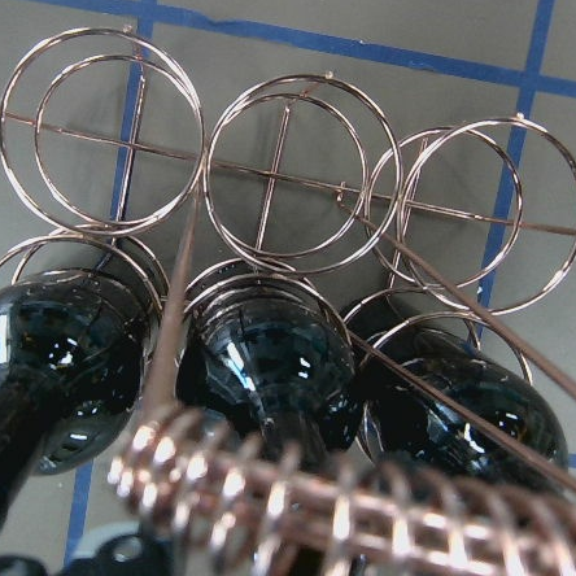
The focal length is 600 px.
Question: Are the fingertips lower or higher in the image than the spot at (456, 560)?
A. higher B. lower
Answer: A

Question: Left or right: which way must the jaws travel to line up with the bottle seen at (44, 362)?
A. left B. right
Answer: A

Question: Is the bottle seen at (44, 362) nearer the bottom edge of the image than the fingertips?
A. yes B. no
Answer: B

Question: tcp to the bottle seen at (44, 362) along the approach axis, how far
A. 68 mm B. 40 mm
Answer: B

